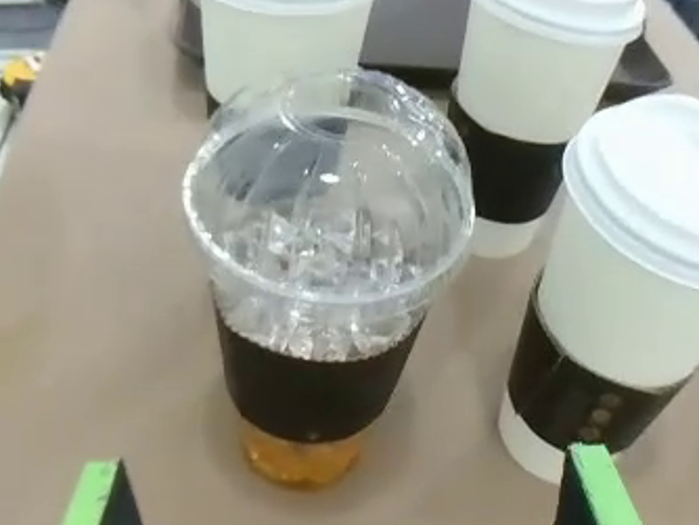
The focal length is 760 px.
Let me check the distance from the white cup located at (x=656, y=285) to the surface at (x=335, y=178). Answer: 10.6 cm
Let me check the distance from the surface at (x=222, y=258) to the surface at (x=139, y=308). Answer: 18.7 cm
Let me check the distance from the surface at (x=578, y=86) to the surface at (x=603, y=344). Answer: 13.9 cm
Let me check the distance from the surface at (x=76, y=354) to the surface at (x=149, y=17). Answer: 33.3 cm
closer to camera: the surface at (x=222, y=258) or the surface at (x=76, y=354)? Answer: the surface at (x=222, y=258)
